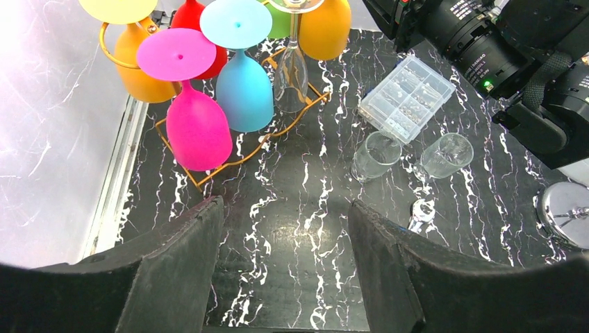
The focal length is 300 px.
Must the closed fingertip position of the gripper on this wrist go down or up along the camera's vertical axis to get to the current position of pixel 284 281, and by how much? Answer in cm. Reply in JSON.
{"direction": "down", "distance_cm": 18.6}

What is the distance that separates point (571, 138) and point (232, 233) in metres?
0.491

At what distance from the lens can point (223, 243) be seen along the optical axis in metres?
0.559

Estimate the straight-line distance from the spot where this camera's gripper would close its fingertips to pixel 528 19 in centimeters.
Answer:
24.5

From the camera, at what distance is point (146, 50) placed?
0.288 m

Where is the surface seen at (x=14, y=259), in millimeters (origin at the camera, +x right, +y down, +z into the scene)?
(-379, 125, 410)

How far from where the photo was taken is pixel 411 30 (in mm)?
323

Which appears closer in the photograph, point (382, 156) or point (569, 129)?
point (569, 129)

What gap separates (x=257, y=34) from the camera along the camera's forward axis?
0.309 metres

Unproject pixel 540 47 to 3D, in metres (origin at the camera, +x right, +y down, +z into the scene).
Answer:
(0.204, -0.099, 0.241)

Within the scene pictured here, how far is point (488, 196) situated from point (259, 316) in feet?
1.749

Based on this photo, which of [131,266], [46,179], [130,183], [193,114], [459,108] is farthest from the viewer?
[459,108]

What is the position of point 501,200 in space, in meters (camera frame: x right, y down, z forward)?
(0.458, 0.066, 0.639)

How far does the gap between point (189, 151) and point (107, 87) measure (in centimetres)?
35.7

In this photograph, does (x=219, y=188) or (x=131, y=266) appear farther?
(x=219, y=188)

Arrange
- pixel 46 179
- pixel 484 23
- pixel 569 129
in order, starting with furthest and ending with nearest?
pixel 46 179 > pixel 484 23 > pixel 569 129

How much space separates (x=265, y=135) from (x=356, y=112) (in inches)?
8.52

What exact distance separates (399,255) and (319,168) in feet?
1.798

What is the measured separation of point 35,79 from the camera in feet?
1.372

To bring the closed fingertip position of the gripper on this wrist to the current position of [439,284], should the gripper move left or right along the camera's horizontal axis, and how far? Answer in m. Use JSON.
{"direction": "right", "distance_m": 0.033}

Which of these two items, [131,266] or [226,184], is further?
[226,184]

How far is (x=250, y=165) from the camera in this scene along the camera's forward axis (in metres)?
0.618

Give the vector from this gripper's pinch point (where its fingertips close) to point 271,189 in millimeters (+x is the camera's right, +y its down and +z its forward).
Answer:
(-32, 23, 455)

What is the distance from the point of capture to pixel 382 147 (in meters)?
0.570

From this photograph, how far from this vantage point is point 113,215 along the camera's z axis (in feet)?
1.843

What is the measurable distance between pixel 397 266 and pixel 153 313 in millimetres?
66

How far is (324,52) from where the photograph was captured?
481 mm
